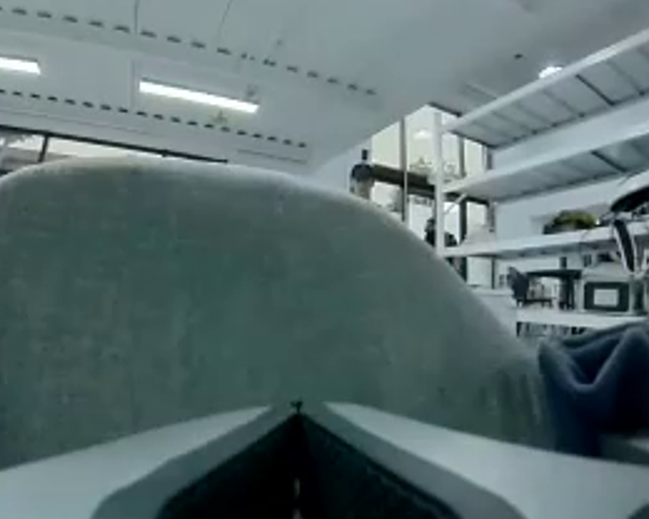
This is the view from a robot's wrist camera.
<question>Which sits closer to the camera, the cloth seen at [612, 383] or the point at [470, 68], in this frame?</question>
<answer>The cloth seen at [612, 383]</answer>
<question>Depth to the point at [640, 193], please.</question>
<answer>Approximately 139cm</answer>
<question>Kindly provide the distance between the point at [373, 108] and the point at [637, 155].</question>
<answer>Approximately 294cm</answer>
